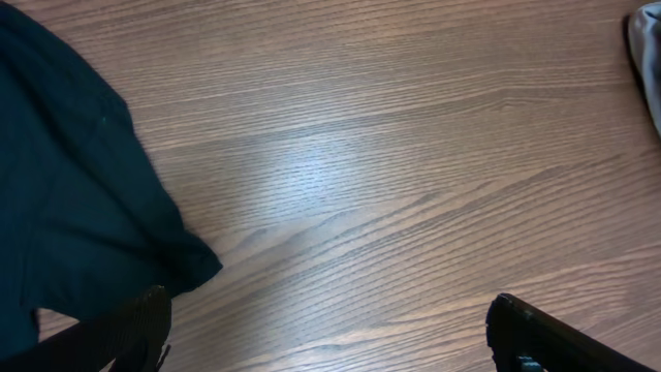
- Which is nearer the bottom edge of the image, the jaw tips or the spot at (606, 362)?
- The spot at (606, 362)
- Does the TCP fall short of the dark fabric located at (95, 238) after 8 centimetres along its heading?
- Yes
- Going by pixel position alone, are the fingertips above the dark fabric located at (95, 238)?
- No
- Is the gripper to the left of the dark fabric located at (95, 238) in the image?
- No
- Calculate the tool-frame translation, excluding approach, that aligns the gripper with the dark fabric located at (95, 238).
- 20.0 centimetres left / 9.1 centimetres down
